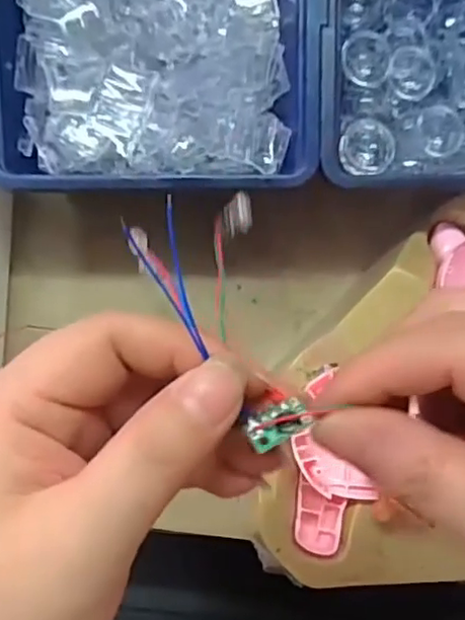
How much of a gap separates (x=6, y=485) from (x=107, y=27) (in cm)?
22.3

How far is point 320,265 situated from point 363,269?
2.2 centimetres

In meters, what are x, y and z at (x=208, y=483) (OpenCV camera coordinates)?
(-0.007, 0.049, 0.168)

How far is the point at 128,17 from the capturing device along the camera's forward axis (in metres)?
0.300

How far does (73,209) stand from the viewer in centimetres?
33.8

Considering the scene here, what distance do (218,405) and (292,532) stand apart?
161 millimetres

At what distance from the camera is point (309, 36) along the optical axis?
289 millimetres

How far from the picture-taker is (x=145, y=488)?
5.33 inches

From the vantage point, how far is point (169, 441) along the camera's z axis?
0.456 feet

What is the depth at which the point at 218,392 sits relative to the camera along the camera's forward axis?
5.80 inches

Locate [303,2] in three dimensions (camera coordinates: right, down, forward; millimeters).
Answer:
(30, -127, 292)

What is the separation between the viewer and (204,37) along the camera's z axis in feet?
1.010

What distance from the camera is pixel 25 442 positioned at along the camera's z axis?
0.143 m

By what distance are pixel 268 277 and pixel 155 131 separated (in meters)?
0.092

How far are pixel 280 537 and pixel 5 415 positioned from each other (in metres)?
0.170

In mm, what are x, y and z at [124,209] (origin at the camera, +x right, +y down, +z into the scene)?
(-56, -49, 343)

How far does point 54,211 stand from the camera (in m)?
0.335
